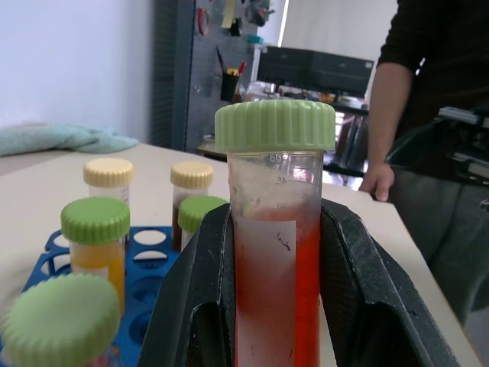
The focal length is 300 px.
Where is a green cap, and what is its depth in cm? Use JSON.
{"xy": [92, 221], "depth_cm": 16.0}
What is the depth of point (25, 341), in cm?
9.4
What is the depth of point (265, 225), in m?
0.077
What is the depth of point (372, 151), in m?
0.689
